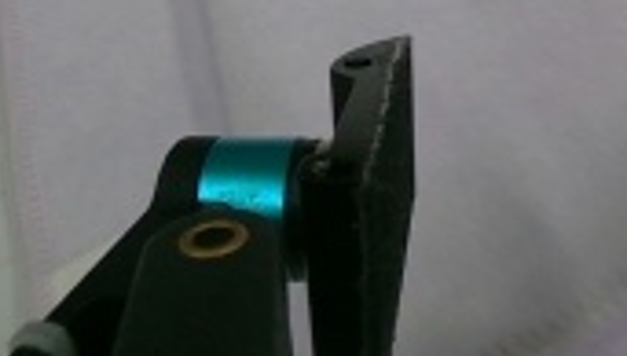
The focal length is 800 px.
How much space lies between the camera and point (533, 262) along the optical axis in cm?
17.8

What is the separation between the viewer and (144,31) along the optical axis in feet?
0.771

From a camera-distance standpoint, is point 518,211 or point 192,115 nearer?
point 518,211

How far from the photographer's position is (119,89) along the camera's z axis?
22.7 centimetres

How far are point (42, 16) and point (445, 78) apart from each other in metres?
0.122

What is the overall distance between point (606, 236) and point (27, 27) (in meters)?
0.174

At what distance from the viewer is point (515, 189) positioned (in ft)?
0.614

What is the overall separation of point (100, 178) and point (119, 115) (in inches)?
0.72

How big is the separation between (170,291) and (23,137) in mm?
175

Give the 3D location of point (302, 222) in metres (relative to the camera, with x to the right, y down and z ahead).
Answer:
(-0.001, 0.004, 0.078)

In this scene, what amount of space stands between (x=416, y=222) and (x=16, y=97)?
11.8 centimetres

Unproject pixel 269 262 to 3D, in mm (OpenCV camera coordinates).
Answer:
(-3, 7, 67)

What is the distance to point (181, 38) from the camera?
231 mm

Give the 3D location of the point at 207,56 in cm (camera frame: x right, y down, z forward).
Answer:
(-2.8, -3.4, 22.6)

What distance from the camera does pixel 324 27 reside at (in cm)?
22.1

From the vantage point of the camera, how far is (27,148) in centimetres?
22.5

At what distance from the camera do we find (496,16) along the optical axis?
0.210 metres

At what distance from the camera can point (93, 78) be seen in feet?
0.758

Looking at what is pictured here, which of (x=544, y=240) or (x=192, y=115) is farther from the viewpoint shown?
(x=192, y=115)
